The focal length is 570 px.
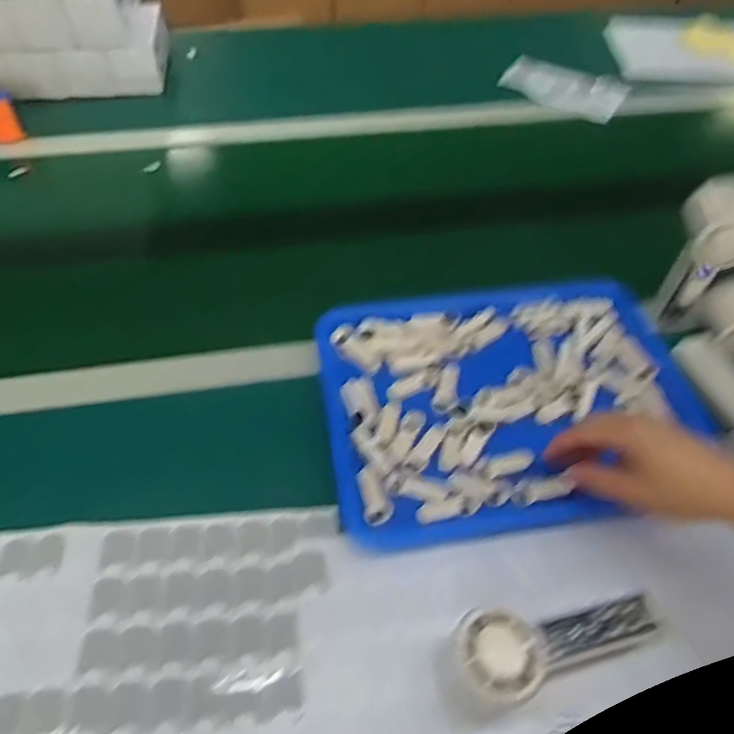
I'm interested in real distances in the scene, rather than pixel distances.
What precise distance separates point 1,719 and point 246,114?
35.16 inches

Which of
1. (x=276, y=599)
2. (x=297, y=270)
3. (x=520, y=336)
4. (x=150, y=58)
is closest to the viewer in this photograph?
(x=276, y=599)

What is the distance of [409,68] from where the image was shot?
929mm

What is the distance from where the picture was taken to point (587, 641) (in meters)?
0.398

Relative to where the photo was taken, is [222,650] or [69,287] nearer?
[222,650]

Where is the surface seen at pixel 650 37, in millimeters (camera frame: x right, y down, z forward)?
(532, -617, 1067)

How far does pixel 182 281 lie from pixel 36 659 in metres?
0.444

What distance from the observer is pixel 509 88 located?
0.929 meters

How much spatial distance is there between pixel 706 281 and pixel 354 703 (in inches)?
19.20

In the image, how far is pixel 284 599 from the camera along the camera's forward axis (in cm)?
43.1

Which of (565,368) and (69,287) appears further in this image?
(69,287)

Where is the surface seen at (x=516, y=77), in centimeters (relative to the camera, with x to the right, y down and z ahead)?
(24.2, -47.0, 92.5)

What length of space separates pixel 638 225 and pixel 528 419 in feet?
1.058

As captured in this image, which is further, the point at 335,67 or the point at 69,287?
the point at 335,67

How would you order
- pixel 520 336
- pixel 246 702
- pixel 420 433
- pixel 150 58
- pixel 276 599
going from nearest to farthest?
pixel 246 702, pixel 276 599, pixel 420 433, pixel 520 336, pixel 150 58

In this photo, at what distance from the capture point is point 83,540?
44.8 cm

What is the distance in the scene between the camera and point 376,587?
440mm

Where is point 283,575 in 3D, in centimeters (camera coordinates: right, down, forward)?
(-6.5, 16.2, 44.3)

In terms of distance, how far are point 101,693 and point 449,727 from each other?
0.241 metres

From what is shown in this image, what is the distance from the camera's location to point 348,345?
0.564m

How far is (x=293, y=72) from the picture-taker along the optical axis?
96.6 centimetres

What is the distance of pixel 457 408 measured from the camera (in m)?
0.534

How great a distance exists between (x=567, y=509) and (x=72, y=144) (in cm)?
85.5
